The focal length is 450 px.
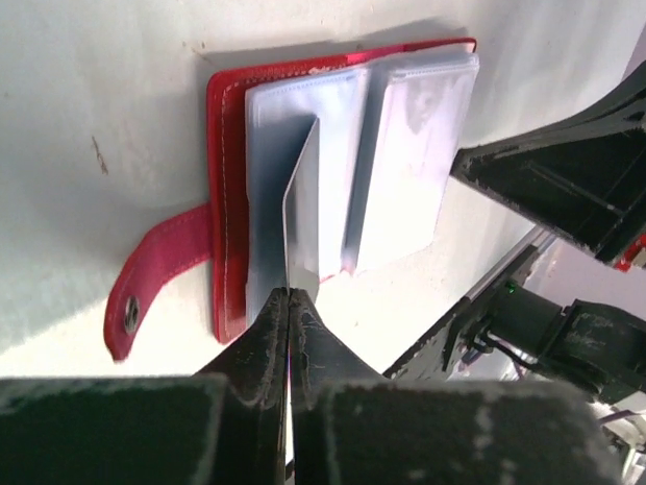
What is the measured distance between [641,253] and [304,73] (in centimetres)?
18.2

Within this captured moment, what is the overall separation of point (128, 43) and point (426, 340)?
356 millimetres

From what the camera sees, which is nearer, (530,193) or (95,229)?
(95,229)

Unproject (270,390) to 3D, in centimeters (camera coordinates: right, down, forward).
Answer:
(-0.8, 2.3, 7.0)

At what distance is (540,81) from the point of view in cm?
34.0

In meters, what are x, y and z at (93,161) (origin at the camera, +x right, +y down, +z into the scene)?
(-0.058, -0.021, 0.110)

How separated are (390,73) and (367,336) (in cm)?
17.9

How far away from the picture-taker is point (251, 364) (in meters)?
0.08

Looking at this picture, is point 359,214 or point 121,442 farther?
point 359,214

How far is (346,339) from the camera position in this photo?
0.898ft

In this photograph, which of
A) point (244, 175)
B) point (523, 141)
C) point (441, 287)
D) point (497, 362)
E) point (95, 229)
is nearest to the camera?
point (95, 229)

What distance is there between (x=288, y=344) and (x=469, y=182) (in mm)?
164

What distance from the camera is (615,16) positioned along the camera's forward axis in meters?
0.42

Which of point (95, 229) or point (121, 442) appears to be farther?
point (95, 229)

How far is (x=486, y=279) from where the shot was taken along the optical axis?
1.537ft

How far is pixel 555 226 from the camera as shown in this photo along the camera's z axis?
9.19 inches

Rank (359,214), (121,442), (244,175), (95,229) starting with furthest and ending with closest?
(359,214), (244,175), (95,229), (121,442)

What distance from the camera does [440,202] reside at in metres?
0.23

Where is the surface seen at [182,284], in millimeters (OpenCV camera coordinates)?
(-48, 14, 152)

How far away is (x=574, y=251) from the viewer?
0.75 metres

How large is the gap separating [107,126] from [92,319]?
5.8cm

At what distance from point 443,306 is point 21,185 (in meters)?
0.35

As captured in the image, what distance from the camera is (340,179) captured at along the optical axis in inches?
7.10
